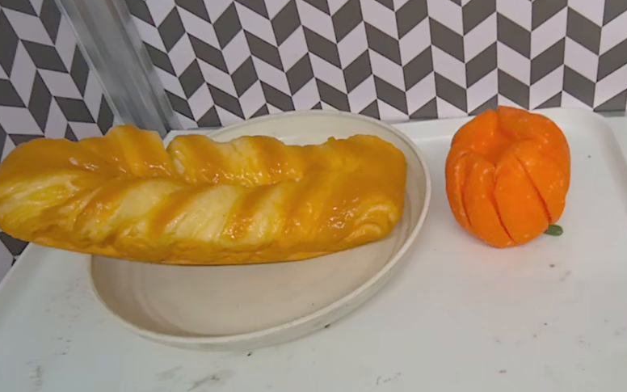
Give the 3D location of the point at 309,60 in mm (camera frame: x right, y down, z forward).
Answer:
(2, -101, 455)

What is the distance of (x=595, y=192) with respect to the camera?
309mm

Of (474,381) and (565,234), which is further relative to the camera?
(565,234)

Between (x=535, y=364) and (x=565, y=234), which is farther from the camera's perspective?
(x=565, y=234)

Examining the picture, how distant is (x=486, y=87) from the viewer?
0.42 meters

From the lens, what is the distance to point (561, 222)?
29.3cm

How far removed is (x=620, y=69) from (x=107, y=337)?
0.38 metres

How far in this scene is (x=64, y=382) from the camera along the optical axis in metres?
0.29

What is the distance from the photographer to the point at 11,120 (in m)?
0.40

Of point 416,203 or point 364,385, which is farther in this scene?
point 416,203

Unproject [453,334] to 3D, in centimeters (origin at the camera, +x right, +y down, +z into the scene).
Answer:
(6.9, 6.4, 25.2)

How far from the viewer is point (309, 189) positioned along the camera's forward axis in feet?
0.95

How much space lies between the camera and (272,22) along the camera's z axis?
0.45 m

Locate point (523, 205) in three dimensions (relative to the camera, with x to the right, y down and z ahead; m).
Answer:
(0.106, 0.005, 0.259)

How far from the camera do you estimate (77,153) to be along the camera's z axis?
1.042ft

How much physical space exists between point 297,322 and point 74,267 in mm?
179

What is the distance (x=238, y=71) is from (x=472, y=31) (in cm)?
19.5

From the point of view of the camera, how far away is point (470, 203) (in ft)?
0.89

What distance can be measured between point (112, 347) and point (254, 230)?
0.10m

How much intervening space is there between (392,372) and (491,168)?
105 mm

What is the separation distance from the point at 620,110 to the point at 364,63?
20.2 centimetres
